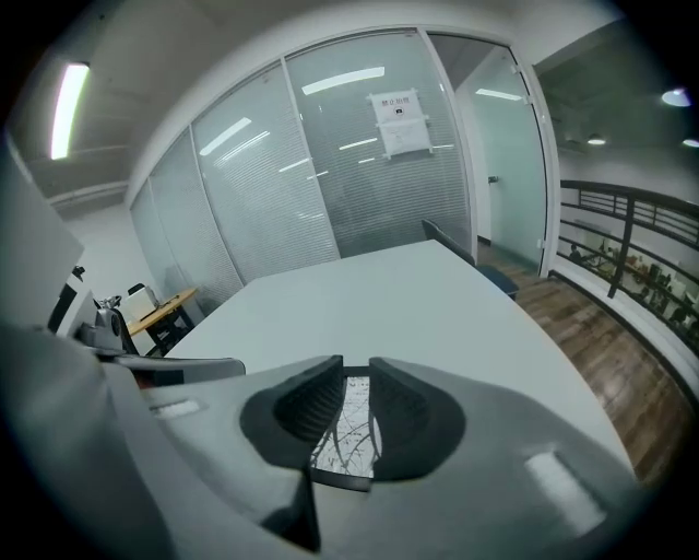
1. closest to cam between the spot at pixel [293, 165] and the spot at pixel [427, 256]?
the spot at pixel [427, 256]
2. How much distance separates the camera from the spot at pixel [383, 136]? Use millimeters. No need to be exact.
969 millimetres
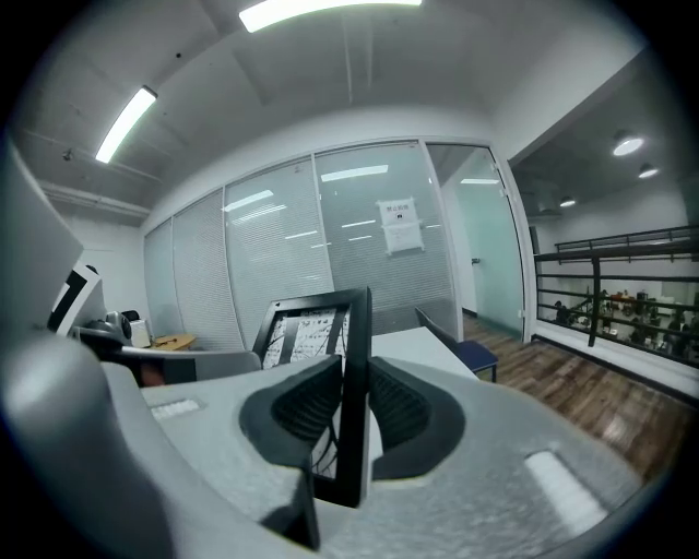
3. closest to cam between the spot at pixel [214, 257] and the spot at pixel [484, 365]?
the spot at pixel [484, 365]
4. How much distance separates the camera from the spot at pixel [344, 142]? Use millimeters. No need to be exact.
1484 millimetres
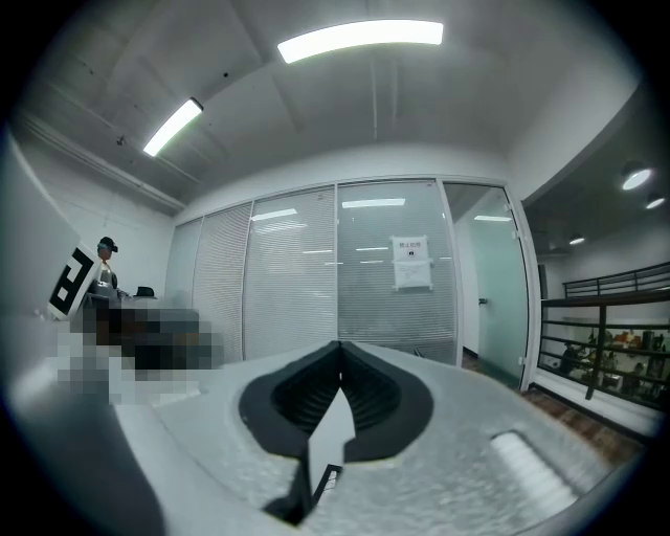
5. closest to cam between the spot at pixel [414, 213] and the spot at pixel [215, 308]?
the spot at pixel [414, 213]
6. How much distance separates the camera from the spot at pixel [257, 186]? Use millimeters. No need to be exact.
2019 millimetres
